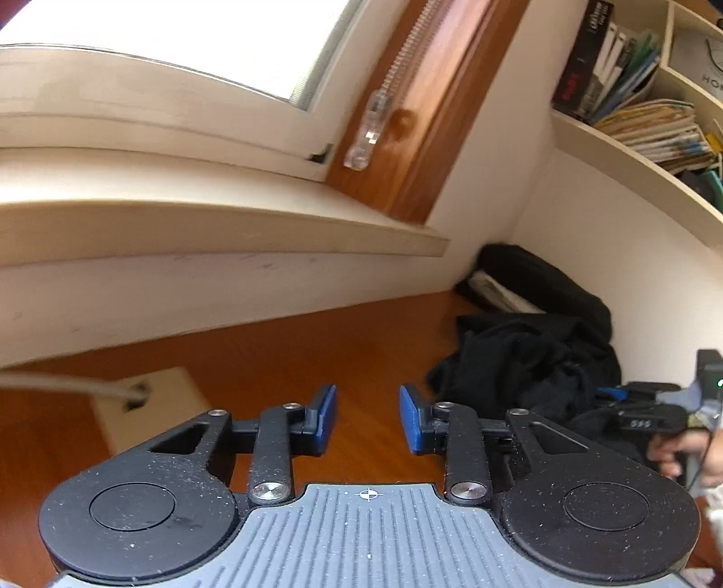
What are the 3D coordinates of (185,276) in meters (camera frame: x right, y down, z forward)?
(-0.125, -0.018, 0.206)

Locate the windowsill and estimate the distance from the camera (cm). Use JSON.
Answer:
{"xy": [217, 226], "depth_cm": 16.3}

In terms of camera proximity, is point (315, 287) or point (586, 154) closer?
point (315, 287)

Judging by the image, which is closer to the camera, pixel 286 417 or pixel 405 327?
pixel 286 417

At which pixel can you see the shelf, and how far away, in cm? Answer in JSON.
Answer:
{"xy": [631, 163], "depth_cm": 51.6}

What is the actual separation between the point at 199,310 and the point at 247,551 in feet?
0.723

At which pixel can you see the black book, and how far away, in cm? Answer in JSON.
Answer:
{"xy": [583, 59], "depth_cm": 46.4}

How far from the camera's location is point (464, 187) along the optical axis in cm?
46.6

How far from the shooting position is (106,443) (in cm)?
12.4

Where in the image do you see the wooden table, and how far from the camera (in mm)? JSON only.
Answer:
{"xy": [316, 344], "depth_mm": 306}

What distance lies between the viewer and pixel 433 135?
1.040 ft

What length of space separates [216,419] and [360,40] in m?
0.395

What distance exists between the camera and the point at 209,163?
0.843 feet

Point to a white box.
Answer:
[705, 59]

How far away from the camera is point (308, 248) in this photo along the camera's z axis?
234 mm

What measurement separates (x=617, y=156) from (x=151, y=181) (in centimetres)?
83.8

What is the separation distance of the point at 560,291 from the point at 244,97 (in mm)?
633

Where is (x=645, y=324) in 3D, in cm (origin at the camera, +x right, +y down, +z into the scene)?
(76.5, 6.3, 66.9)

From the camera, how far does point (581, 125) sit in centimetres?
53.9

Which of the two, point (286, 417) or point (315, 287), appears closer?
point (286, 417)

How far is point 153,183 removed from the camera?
5.90 inches

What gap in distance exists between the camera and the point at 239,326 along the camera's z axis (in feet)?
0.902
